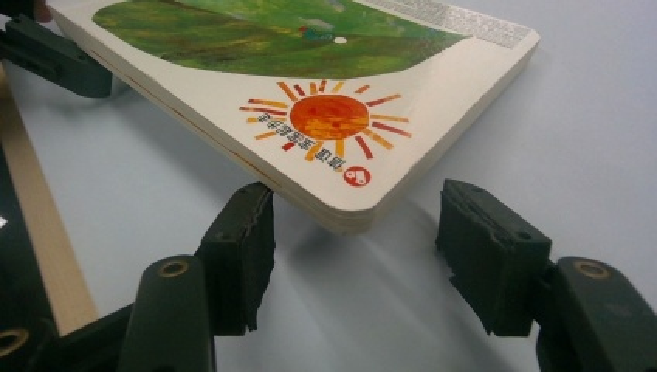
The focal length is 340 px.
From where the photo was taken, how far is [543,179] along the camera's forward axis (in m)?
0.115

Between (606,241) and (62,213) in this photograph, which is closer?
(606,241)

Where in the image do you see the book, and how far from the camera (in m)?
(326, 117), 0.095 m

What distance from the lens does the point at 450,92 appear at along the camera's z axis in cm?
10.2

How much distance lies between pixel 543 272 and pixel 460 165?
0.208 feet

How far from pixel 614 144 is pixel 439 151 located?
0.244 feet

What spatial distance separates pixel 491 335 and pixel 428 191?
4.9 cm

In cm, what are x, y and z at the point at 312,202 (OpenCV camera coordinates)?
(-0.4, 0.4, 8.1)

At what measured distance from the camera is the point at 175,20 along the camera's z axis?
143 mm

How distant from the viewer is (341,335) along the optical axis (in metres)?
0.098

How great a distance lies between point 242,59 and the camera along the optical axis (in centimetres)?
11.8

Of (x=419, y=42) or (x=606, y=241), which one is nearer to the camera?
(x=606, y=241)

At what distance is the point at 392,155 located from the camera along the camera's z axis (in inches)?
3.39

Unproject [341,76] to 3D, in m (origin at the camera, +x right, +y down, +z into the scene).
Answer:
(0.004, -0.035, 0.109)

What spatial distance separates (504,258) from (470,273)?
1.3cm

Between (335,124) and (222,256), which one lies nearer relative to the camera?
(222,256)

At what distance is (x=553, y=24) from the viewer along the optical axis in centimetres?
15.6

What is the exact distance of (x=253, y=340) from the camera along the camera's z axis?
0.333 ft
